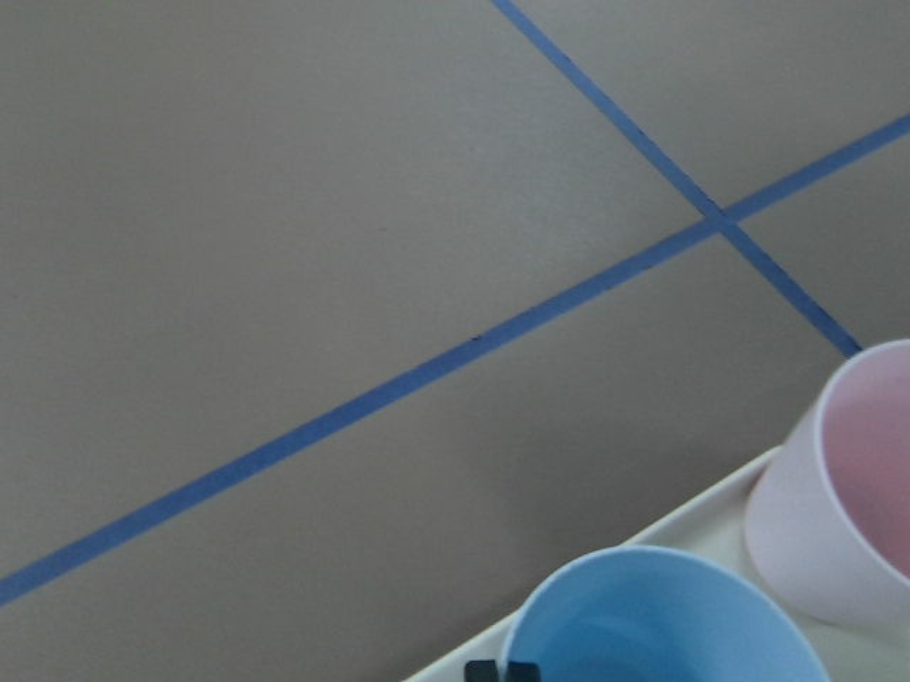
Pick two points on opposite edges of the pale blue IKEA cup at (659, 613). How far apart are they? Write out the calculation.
Real size ≈ 6.8 cm
Opposite edges: (518, 613), (785, 613)
Size in pixels = 785 − 518 = 267 px
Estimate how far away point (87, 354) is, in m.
0.29
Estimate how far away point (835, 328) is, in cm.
28.9
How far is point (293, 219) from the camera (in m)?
0.33
